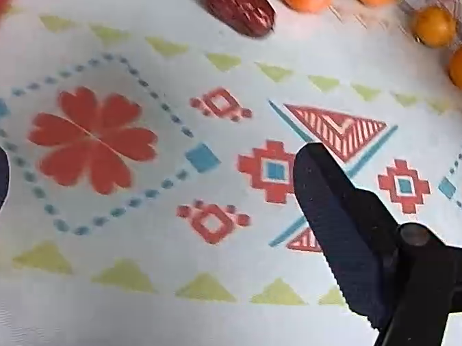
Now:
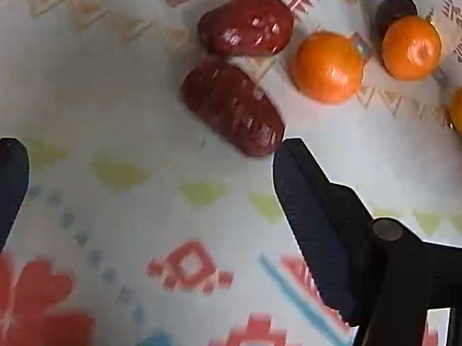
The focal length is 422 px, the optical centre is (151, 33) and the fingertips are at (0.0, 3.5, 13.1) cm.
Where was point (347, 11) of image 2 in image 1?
out of view
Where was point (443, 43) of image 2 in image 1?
out of view
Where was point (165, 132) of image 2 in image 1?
[194, 25]
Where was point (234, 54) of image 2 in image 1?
out of view
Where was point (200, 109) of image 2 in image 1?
[217, 12]
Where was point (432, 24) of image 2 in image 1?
out of view
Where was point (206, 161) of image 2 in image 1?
[224, 42]
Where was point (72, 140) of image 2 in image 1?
[131, 28]
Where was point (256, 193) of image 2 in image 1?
[262, 63]
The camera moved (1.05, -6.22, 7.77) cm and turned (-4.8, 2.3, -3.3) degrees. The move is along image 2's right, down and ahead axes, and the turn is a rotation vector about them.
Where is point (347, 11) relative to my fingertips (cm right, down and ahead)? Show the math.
In image 1: out of view, so can't triangulate
Depth by eye ≈ 24.3 cm
Right of the camera ≈ 12.2 cm
Down from the camera ≈ -1.4 cm
Offset = (right, down, depth) − fingertips = (12.2, -1.4, 24.3) − (0.0, 3.5, 13.1) = (12.2, -4.9, 11.2) cm
Is that point where the fingertips would close? no
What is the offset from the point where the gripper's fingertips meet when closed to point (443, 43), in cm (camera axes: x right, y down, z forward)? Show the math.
In image 1: out of view, so can't triangulate
Depth by eye ≈ 21.1 cm
Right of the camera ≈ 17.6 cm
Down from the camera ≈ 0.6 cm
Offset = (right, down, depth) − fingertips = (17.6, 0.6, 21.1) − (0.0, 3.5, 13.1) = (17.6, -2.9, 8.0) cm
Is that point where the fingertips would close? no
